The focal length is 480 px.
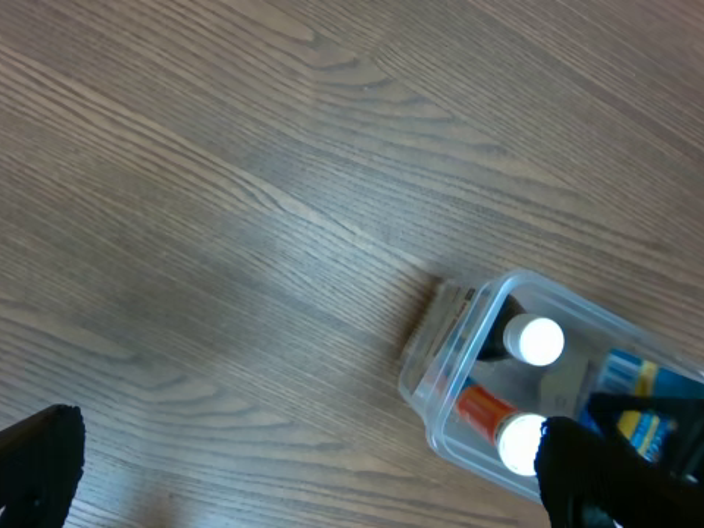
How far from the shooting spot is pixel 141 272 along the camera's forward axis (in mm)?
342

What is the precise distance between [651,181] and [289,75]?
337mm

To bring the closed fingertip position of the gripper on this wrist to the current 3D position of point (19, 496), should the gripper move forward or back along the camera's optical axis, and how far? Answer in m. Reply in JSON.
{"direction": "back", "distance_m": 0.022}

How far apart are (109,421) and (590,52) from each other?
1.636 feet

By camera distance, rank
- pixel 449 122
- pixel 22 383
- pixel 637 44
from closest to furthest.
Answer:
pixel 22 383 < pixel 449 122 < pixel 637 44

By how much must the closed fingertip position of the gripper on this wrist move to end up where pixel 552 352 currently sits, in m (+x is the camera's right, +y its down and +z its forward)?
(0.130, 0.020, 0.205)

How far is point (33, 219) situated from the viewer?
0.320 m

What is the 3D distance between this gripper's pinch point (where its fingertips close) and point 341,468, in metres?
0.324

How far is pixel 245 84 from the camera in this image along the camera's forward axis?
35.4 centimetres

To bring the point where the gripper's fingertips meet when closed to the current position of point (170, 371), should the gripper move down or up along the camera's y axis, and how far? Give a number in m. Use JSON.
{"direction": "down", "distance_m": 0.048}

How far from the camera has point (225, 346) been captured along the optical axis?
1.183ft

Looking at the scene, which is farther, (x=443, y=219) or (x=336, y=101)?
(x=443, y=219)

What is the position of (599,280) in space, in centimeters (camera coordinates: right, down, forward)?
(21.9, 1.5, 44.3)

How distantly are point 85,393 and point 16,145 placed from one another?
0.609 ft

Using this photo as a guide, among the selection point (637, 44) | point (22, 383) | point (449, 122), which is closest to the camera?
point (22, 383)

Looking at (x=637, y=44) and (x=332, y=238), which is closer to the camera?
(x=332, y=238)

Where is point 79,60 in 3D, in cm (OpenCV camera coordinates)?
(-19.5, -14.6, 32.3)

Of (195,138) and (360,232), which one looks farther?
(360,232)

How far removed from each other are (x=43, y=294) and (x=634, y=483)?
365 millimetres

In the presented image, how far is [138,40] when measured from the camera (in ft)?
1.092

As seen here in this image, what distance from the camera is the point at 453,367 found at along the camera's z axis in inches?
12.13

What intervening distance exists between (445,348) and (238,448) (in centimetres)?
18.0

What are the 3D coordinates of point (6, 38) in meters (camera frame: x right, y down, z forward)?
(-0.241, -0.158, 0.310)

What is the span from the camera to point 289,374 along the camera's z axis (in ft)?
1.230

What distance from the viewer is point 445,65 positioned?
1.296 feet

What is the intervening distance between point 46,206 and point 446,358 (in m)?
0.300

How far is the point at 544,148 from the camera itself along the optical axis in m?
0.422
